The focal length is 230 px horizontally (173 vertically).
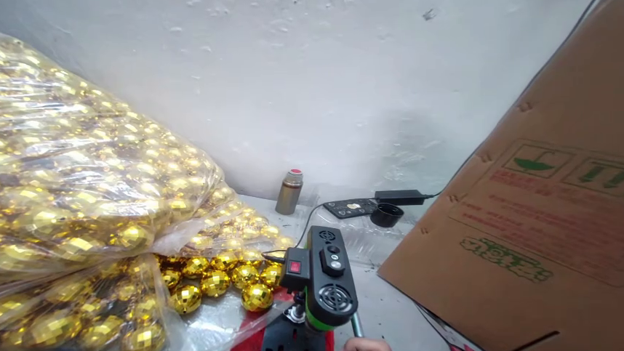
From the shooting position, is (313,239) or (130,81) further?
(130,81)

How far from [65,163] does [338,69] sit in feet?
2.176

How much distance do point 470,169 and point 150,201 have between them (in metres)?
0.514

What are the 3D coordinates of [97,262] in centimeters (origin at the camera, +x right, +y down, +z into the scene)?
(-29.0, 15.6, 25.9)

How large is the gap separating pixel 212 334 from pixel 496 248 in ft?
1.627

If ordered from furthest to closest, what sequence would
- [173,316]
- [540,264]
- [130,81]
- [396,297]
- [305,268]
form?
[130,81] > [396,297] > [540,264] > [173,316] > [305,268]

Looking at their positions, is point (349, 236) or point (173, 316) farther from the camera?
point (349, 236)

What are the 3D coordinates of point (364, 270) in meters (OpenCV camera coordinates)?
(0.126, 0.310, 0.563)

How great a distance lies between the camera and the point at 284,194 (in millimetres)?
698

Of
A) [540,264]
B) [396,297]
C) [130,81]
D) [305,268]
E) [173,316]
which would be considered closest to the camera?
[305,268]

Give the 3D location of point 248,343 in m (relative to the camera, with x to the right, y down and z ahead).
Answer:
(-0.102, 0.359, 0.332)

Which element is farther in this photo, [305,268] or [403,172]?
[403,172]

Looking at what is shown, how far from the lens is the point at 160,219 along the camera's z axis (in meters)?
0.308

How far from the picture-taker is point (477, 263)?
0.421m

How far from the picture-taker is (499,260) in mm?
406

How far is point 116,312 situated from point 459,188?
591 millimetres

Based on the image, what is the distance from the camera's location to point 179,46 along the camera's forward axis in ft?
2.002

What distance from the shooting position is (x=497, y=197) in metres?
0.394

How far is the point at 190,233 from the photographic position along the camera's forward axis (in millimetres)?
358

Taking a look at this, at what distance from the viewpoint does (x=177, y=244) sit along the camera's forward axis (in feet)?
1.076

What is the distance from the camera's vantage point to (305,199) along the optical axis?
81.0cm

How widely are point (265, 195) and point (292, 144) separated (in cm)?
27.2

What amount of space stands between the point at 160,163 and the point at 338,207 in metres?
0.433
